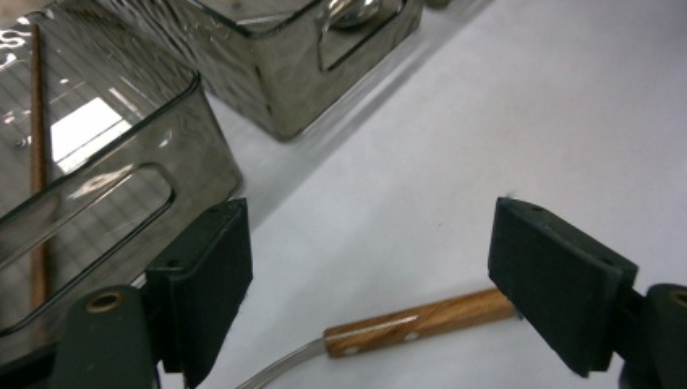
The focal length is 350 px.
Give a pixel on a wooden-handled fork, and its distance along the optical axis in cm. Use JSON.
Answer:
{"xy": [422, 320], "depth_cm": 15.1}

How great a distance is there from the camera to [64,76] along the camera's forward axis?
247 mm

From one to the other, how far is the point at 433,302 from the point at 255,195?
110mm

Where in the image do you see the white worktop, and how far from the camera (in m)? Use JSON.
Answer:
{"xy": [503, 122], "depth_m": 0.220}

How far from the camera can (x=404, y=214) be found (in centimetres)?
19.1

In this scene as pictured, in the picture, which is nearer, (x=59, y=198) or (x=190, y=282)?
(x=190, y=282)

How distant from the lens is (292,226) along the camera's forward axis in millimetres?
189

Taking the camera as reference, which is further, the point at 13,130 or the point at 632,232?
the point at 13,130

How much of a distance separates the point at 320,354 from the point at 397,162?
0.365 ft

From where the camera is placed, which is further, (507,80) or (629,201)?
(507,80)

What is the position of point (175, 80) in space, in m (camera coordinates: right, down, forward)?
(-0.076, -0.052, 0.159)

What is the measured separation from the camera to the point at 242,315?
0.17 m

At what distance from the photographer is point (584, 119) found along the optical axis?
21.9 centimetres

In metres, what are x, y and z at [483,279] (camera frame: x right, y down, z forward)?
(0.069, 0.042, 0.172)

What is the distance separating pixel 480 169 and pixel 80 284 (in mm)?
204

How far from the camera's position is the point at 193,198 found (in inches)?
6.78

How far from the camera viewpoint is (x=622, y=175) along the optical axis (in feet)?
0.65

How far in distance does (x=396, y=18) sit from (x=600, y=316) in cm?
21.2

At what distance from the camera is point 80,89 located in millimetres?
240
